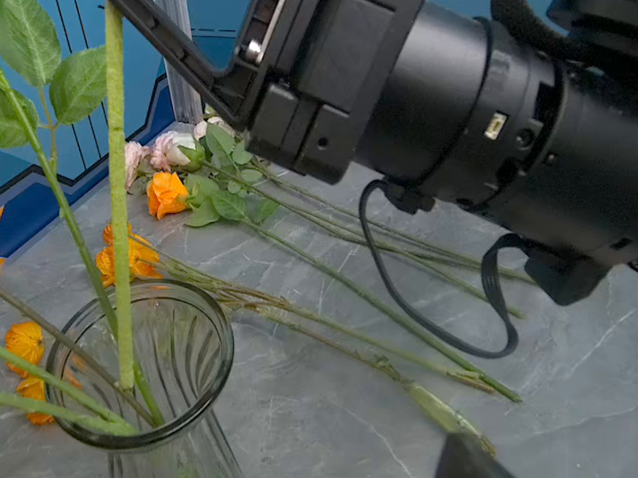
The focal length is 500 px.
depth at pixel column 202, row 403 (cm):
23.2
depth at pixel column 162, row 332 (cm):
29.1
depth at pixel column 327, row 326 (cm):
55.4
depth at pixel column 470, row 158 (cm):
17.3
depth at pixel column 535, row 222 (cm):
18.9
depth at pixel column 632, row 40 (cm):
17.3
